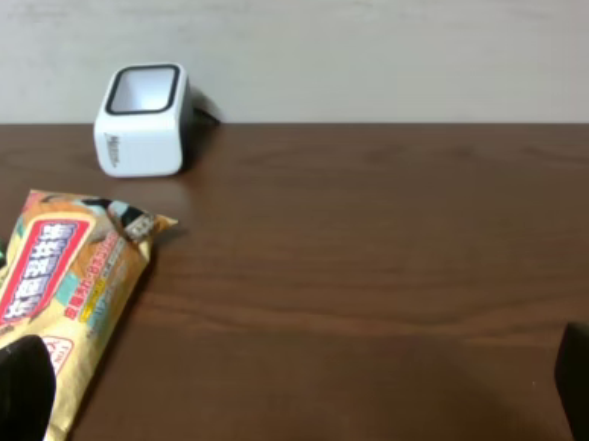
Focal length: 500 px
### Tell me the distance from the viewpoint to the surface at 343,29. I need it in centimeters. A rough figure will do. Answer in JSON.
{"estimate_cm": 55}

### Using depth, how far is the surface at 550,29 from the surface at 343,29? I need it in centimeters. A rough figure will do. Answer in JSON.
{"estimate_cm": 22}

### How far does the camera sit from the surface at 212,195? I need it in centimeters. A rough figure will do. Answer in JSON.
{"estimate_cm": 48}

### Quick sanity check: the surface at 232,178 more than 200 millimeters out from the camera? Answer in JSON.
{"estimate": true}

